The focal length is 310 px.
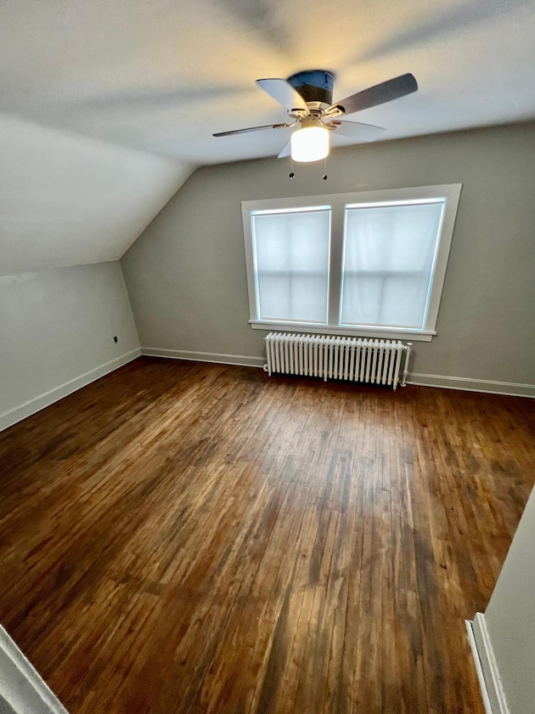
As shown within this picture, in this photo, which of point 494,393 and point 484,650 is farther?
point 494,393

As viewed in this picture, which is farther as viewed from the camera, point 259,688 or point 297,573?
point 297,573

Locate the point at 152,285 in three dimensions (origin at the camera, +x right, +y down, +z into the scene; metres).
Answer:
(-1.62, -1.01, 4.33)

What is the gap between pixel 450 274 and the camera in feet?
10.2

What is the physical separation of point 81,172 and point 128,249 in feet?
5.93

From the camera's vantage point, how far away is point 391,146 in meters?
2.87

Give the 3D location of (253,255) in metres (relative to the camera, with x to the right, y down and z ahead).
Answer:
(-0.17, -1.22, 3.69)

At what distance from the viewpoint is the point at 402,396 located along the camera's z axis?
134 inches

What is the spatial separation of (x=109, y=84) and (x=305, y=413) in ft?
9.22

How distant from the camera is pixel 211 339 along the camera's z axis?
435 cm

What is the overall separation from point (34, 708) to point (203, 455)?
82.9 inches

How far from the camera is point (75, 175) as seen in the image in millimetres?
2442

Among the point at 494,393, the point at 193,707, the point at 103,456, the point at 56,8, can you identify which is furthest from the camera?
the point at 494,393

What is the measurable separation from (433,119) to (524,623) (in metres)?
3.03

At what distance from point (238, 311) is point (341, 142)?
6.99 feet

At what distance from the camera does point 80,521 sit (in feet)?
6.98

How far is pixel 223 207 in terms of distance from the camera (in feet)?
11.8

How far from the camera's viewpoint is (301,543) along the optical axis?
190 centimetres

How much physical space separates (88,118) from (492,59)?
2213 mm

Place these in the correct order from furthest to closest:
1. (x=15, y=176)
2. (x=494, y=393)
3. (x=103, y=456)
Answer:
1. (x=494, y=393)
2. (x=103, y=456)
3. (x=15, y=176)

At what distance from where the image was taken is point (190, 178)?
11.8 ft

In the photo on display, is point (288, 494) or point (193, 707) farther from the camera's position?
point (288, 494)

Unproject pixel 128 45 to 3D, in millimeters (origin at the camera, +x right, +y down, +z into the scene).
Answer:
(-565, -1269, 1258)
